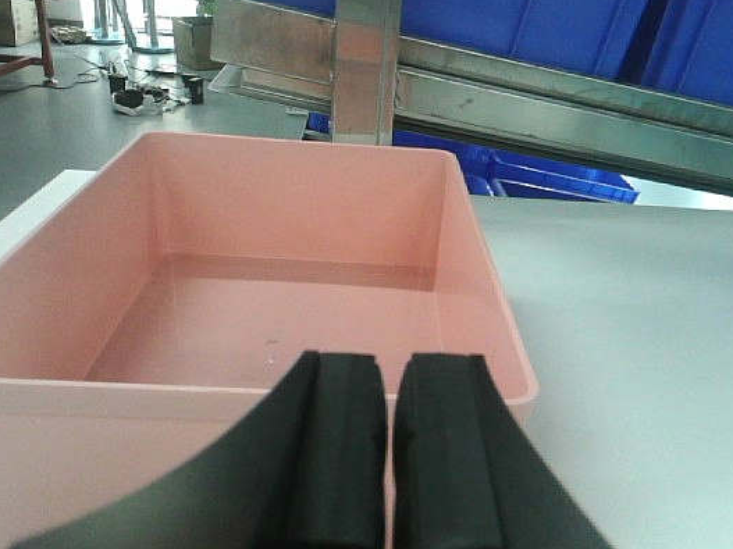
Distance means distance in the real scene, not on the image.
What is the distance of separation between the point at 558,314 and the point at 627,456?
0.501 feet

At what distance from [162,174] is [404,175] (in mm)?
190

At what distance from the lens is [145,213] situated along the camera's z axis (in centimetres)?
52.5

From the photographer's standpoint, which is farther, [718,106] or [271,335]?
[718,106]

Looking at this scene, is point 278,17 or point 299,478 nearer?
point 299,478

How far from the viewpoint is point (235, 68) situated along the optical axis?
0.776 m

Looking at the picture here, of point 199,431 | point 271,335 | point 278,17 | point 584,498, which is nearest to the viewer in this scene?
point 199,431

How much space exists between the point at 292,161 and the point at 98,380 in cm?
20.7

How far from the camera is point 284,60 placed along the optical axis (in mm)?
724

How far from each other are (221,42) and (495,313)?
1.699 ft

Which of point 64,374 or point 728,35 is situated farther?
point 728,35

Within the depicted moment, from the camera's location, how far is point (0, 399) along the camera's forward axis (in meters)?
0.261

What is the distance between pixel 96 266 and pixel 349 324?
165 millimetres

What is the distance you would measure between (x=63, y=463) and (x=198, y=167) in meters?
0.310

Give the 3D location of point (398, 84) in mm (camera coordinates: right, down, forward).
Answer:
(33, -199, 709)

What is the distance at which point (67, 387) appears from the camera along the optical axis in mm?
255

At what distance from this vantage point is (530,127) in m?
0.749

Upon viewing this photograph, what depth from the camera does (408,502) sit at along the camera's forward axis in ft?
0.264

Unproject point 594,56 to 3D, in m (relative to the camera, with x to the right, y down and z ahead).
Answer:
(0.252, -0.242, 0.753)

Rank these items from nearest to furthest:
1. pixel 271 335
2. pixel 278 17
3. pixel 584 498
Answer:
pixel 584 498, pixel 271 335, pixel 278 17

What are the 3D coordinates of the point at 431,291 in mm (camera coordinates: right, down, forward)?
(49, 12, 518)

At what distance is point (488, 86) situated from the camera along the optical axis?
0.731 metres

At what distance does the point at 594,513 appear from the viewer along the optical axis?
341mm
